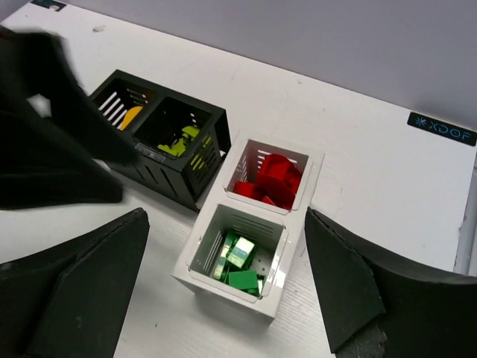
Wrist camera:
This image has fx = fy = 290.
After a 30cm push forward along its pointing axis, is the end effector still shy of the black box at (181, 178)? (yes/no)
no
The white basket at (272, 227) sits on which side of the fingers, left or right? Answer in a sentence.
Measured against the claw, the white basket at (272, 227) lies right.
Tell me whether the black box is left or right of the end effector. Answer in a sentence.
To center on the black box, the arm must translate left.
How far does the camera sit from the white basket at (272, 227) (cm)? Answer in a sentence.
The white basket at (272, 227) appears at a camera distance of 31.2cm.
